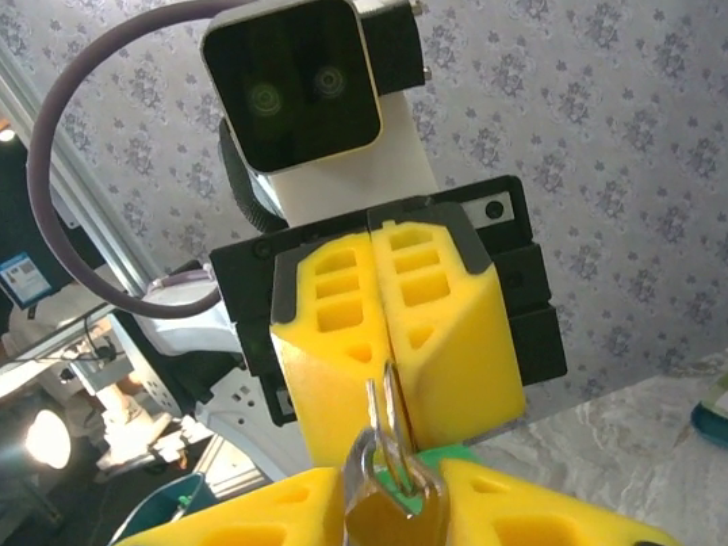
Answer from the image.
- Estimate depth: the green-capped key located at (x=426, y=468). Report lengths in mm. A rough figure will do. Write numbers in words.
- Eighty-two millimetres
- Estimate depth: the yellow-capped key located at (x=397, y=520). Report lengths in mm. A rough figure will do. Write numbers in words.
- Eighty-one millimetres
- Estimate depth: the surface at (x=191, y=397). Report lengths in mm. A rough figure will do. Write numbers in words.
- Four hundred eighty-six millimetres
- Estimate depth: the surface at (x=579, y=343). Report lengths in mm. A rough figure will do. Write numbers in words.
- Seven hundred twenty-eight millimetres
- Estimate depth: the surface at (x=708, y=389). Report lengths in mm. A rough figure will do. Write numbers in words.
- Six hundred millimetres
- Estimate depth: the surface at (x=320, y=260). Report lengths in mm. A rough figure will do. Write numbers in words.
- One hundred thirty-five millimetres
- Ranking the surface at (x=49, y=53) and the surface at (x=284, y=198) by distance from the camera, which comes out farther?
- The surface at (x=49, y=53)
